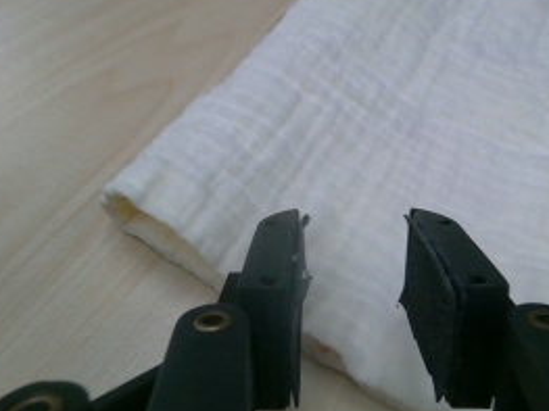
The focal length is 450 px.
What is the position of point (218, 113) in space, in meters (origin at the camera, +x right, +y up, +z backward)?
(-0.020, 0.033, -0.166)

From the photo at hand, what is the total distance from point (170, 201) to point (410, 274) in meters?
0.081

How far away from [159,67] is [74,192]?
66 mm

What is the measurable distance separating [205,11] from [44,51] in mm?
71

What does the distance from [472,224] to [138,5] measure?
6.82 inches

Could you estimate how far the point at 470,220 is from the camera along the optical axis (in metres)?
0.162

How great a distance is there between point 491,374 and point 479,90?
166mm

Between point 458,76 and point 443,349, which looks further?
point 458,76

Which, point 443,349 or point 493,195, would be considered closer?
point 443,349

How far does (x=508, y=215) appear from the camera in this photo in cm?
16.6

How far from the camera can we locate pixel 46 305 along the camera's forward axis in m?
0.133

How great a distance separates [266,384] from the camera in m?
0.075

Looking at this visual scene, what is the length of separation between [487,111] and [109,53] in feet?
0.538

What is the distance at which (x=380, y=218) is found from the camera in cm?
16.0

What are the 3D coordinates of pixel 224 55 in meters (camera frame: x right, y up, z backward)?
(-0.021, 0.065, -0.199)

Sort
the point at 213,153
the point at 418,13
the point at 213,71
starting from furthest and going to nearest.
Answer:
the point at 418,13
the point at 213,71
the point at 213,153

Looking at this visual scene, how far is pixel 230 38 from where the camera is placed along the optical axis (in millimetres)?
206

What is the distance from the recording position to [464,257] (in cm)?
7.9

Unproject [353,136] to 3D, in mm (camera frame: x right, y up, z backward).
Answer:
(32, 27, -180)

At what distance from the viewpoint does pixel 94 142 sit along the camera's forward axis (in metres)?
0.167

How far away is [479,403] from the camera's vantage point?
0.243ft

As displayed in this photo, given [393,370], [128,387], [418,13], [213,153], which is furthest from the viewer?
[418,13]

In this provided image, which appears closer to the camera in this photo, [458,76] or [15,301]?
[15,301]
